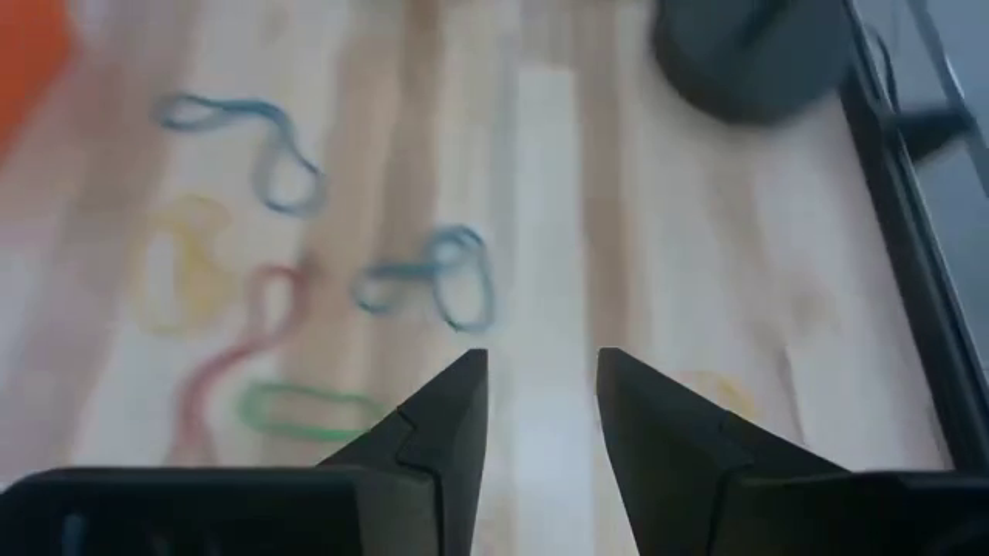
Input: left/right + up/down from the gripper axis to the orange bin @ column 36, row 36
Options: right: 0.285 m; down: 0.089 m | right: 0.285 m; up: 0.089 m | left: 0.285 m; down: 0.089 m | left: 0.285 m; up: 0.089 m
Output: left: 0.285 m; up: 0.089 m
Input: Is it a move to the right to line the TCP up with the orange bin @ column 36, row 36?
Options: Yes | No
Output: No
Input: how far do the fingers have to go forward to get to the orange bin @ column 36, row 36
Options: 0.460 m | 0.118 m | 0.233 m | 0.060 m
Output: 0.233 m
